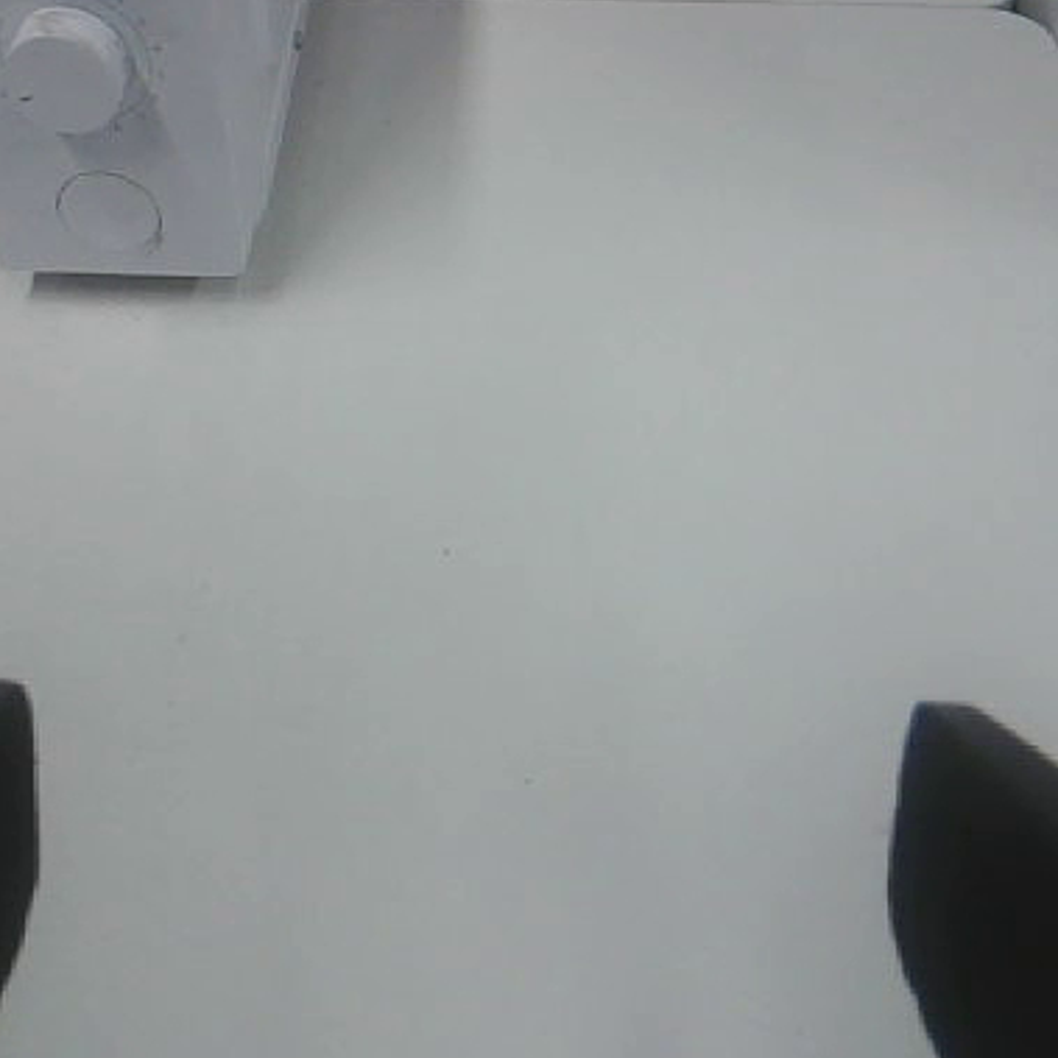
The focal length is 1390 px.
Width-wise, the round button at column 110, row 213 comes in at 3.6 centimeters.
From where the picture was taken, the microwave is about 44.5 centimeters away.
